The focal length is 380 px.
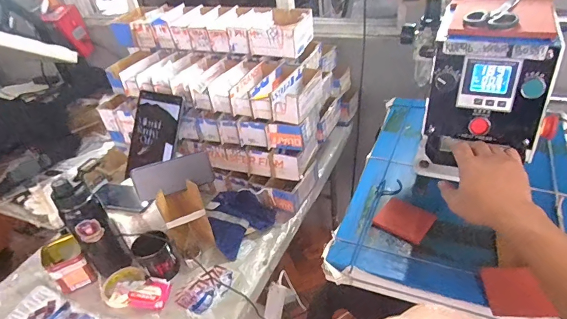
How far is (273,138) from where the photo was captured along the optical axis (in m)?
0.992

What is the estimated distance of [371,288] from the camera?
2.102 feet

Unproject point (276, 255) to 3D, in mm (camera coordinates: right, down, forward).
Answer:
(-18, 244, 946)

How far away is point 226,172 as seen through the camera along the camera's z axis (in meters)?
1.111

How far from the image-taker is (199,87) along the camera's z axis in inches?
41.44

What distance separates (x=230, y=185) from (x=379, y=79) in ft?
2.228

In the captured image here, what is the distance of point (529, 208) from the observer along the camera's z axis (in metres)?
0.435

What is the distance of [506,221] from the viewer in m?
0.440

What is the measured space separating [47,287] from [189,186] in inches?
17.64

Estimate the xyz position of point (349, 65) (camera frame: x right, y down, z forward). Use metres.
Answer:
(0.251, -0.351, 1.409)

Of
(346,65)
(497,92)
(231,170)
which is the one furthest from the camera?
(346,65)

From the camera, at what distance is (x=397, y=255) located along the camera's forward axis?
0.649 meters

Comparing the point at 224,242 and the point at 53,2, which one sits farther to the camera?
the point at 53,2

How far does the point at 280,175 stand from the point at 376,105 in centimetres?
56.3

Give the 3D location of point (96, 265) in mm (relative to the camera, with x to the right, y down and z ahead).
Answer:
(-458, 262, 938)

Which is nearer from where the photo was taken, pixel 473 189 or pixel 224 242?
pixel 473 189

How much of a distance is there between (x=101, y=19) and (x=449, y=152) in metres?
1.962

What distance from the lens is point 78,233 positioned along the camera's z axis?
84.7 centimetres

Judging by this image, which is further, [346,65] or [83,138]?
[83,138]

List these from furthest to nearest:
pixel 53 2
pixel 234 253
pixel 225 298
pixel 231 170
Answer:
1. pixel 53 2
2. pixel 231 170
3. pixel 234 253
4. pixel 225 298

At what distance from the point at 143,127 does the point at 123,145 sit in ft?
0.638

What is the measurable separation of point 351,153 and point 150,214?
80.6cm

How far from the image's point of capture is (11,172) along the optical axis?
1.487 m
